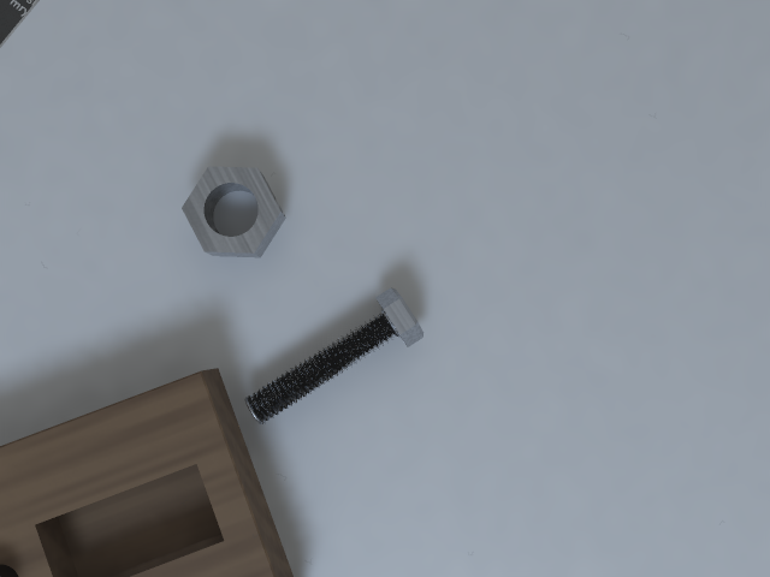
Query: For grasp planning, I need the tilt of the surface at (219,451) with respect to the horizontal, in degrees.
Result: 0
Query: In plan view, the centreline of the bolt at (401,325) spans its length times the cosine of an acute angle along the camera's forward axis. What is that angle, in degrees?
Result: 58
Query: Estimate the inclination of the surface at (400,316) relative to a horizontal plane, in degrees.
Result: 1
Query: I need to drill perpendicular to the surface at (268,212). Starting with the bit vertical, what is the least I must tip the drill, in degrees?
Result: 0
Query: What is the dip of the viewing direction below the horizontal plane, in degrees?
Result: 87
